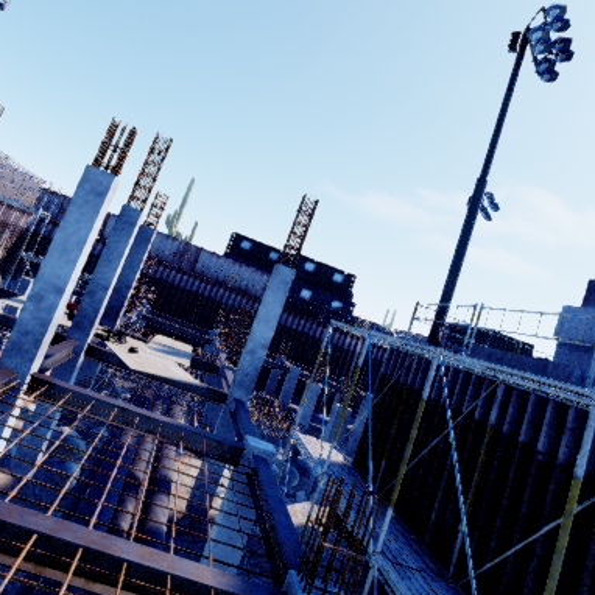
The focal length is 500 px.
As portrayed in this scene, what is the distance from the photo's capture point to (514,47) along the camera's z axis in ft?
53.9

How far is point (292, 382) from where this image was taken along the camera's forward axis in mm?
30924

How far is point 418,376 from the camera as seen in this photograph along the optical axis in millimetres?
14313

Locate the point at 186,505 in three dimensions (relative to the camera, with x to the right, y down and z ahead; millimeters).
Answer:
(-3352, 5966, 15631)

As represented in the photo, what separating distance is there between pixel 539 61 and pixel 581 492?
14.2 metres

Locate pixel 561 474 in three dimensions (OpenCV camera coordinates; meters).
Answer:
(4.21, 2.74, 8.79)

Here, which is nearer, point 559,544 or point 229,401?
point 559,544

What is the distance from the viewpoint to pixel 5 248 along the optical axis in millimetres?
33603

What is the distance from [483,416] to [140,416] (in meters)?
7.08

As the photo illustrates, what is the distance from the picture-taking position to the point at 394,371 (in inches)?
633

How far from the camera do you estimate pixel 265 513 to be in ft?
26.2

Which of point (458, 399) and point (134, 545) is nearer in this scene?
point (134, 545)

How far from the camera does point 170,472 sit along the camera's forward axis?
51.0 feet

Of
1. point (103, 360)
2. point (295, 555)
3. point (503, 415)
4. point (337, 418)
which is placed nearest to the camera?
point (295, 555)

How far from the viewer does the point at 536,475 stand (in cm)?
928

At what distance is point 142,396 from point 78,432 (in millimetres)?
2601

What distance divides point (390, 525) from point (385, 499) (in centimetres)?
181

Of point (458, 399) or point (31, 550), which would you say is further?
point (458, 399)

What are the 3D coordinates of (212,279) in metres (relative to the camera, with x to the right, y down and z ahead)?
(-7.24, -1.76, 41.68)

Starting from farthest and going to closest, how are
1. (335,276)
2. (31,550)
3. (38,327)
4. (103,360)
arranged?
(335,276)
(103,360)
(38,327)
(31,550)

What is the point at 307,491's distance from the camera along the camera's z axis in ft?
69.8

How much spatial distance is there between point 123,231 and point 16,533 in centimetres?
1051

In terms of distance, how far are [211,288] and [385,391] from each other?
25436 mm
